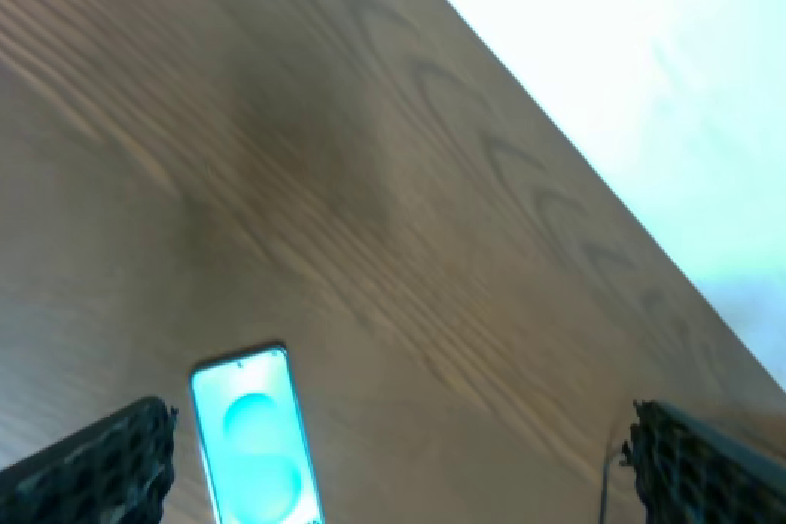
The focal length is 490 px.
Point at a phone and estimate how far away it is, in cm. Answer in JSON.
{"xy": [258, 466], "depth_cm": 33.6}
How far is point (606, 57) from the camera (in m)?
0.503
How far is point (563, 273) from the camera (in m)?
0.567
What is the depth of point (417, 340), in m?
0.437
